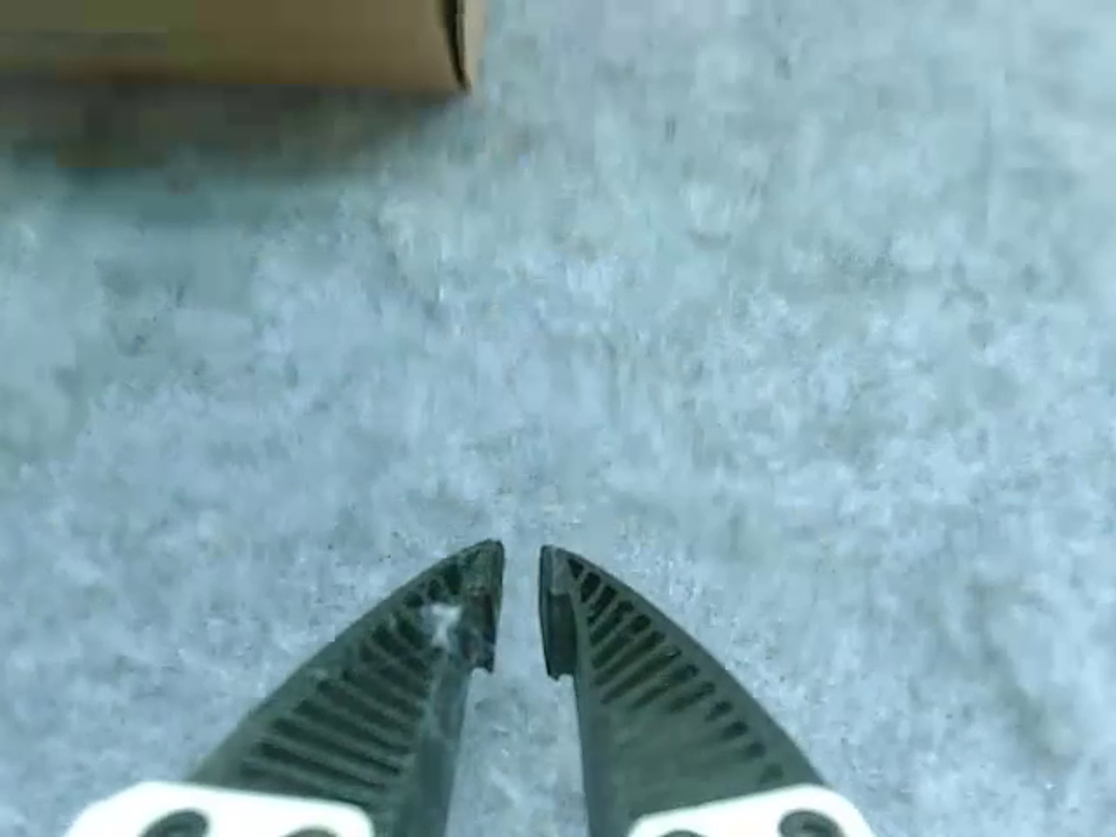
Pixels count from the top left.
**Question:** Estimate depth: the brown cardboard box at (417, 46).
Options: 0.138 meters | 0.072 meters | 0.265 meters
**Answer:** 0.138 meters

